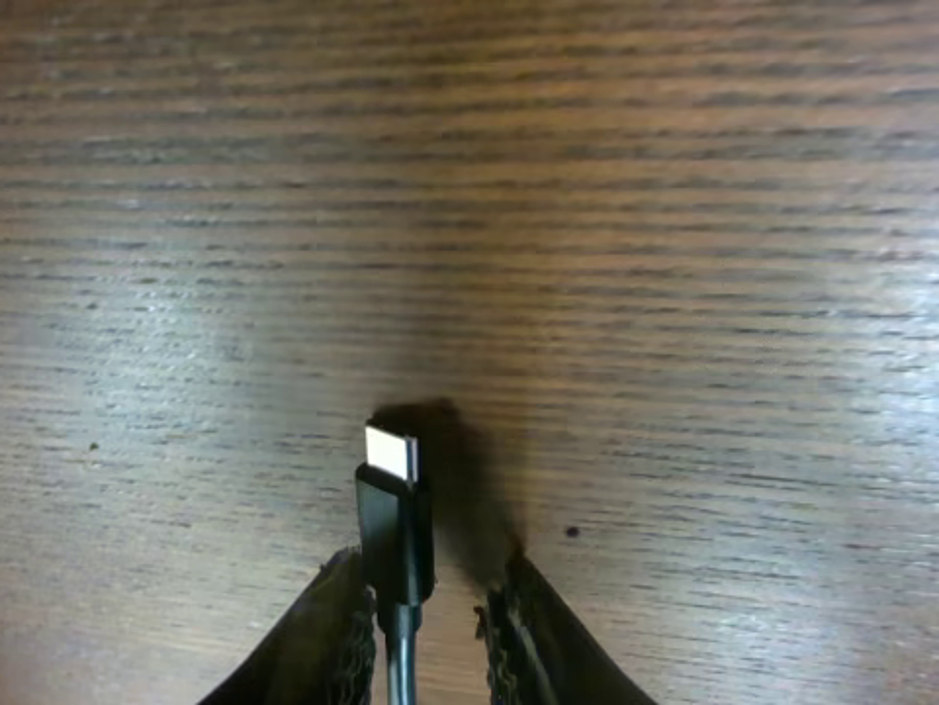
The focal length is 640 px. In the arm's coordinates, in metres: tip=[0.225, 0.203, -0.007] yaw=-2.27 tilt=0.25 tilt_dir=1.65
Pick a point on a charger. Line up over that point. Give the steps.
Charger: pixel (398, 517)
Where the gripper would land: (435, 583)
Error right in the picture ≈ -0.004 m
Error up in the picture ≈ 0.016 m
Picture right, in the arm's axes = (cos(yaw), sin(yaw)) = (cos(-2.27), sin(-2.27)) = (-0.644, -0.765)
Picture up, in the arm's axes = (-sin(yaw), cos(yaw)) = (0.765, -0.644)
Move = error right × picture right + error up × picture up = -0.004 × (-0.644, -0.765) + 0.016 × (0.765, -0.644) = (0.015, -0.007) m
Goal = tip + move = (0.225, 0.203) + (0.015, -0.007) = (0.240, 0.196) m
Length of the move = √(0.015² + (-0.007)²) = 0.017 m
Already lined up (within 0.02 m)? 0.017 < 0.02, so yes
